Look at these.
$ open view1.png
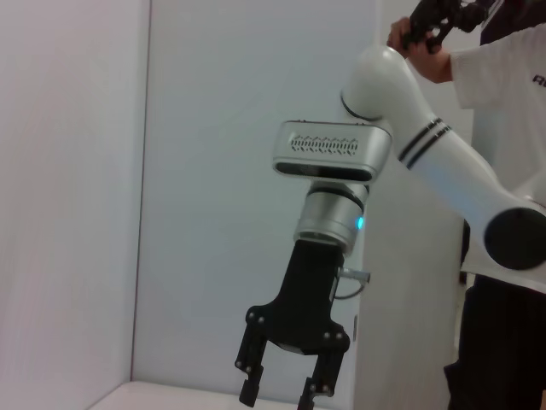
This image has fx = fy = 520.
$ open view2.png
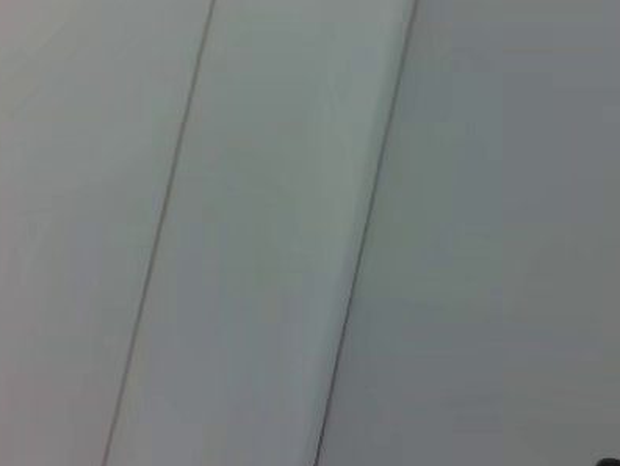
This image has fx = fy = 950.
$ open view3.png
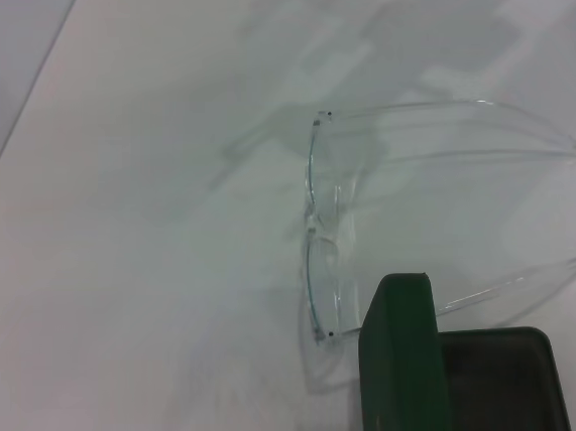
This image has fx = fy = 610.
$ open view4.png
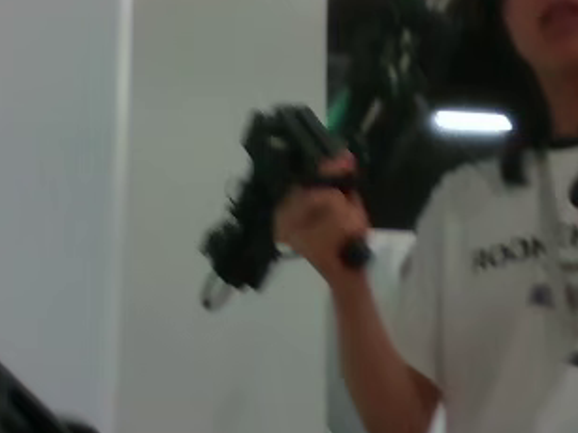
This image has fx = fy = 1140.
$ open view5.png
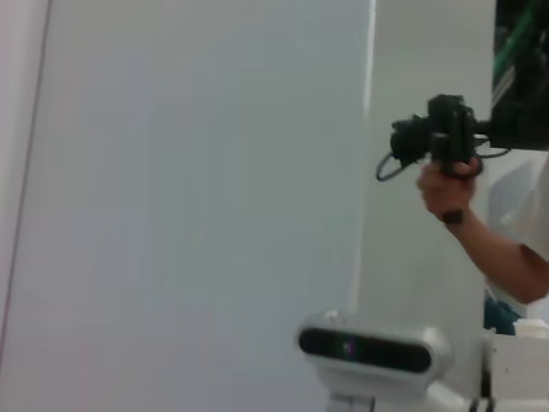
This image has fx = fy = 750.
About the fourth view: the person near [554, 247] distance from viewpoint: 114.8 centimeters.
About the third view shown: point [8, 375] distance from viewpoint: 38.2 centimeters.
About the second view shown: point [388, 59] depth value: 100.9 centimeters.
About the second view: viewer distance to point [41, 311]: 60.7 centimeters.
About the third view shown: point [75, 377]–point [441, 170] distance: 25.0 centimeters.
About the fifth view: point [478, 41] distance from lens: 176.8 centimeters.
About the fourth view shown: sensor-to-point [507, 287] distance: 115.7 centimeters.
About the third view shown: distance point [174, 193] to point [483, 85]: 21.9 centimeters.
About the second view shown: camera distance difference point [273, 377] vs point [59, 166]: 32.1 centimeters.
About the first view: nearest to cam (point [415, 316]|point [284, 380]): Point [284, 380].
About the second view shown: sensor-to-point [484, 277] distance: 98.2 centimeters.
